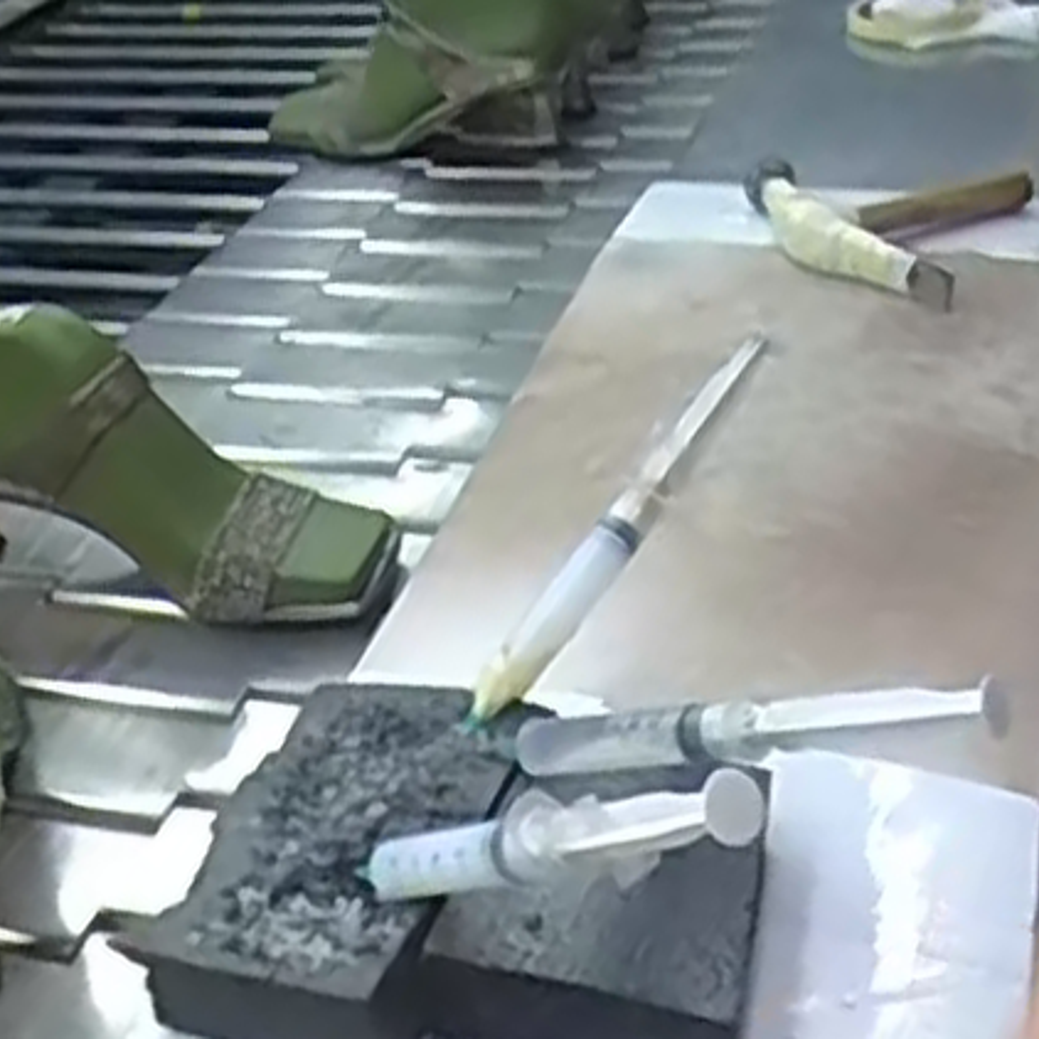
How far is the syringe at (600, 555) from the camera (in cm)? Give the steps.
Opposite edges: (766, 337), (471, 729)
Real size: about 16.2 cm
Size in pixels = sqrt((766 - 471)^2 + (729 - 337)^2) = 491 px
Focal length: about 1650 px
Distance from the camera = focal length * real size / size in pixels = 1650 * 16.2 / 491 = 54.4 cm
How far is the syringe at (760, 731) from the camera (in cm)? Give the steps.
Opposite edges: (513, 750), (1009, 704)
Real size: about 13.8 cm
Size in pixels = sqrt((1009 - 513)^2 + (750 - 704)^2) = 498 px
Distance from the camera = focal length * real size / size in pixels = 1650 * 13.8 / 498 = 45.7 cm
